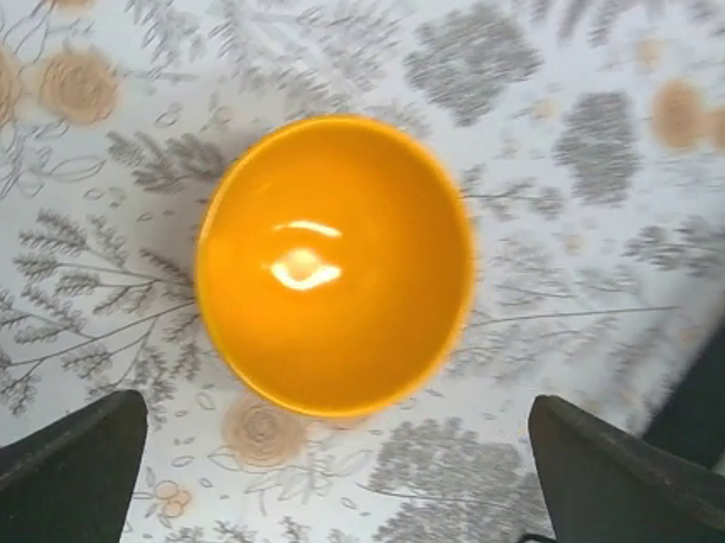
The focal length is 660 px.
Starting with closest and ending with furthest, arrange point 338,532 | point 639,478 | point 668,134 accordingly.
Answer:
point 639,478
point 338,532
point 668,134

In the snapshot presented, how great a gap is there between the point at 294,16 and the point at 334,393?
162 millimetres

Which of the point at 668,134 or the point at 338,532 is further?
the point at 668,134

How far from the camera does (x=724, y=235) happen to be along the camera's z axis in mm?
410

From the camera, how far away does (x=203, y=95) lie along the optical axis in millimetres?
277

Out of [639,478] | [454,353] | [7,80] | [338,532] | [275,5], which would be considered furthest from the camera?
[454,353]

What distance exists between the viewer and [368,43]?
0.307 metres

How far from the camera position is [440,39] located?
322 millimetres

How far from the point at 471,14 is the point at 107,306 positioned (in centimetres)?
21.6

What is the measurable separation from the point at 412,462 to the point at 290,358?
0.327 feet

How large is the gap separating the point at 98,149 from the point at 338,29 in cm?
11.6

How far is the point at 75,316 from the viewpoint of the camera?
260mm

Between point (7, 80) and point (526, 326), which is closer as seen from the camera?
point (7, 80)

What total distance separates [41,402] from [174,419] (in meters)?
0.054

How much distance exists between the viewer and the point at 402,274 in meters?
0.269

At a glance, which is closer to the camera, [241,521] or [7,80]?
[7,80]

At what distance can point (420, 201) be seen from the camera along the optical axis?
0.872 feet

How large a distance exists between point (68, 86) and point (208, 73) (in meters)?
0.055

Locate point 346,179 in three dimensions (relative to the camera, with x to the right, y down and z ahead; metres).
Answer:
(-0.006, -0.035, 0.261)

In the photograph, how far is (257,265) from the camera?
27.0 cm

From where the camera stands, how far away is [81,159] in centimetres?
25.9

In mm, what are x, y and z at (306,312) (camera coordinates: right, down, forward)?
(-24, 18, 277)

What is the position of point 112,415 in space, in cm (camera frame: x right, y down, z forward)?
(-4.9, 2.8, 12.5)
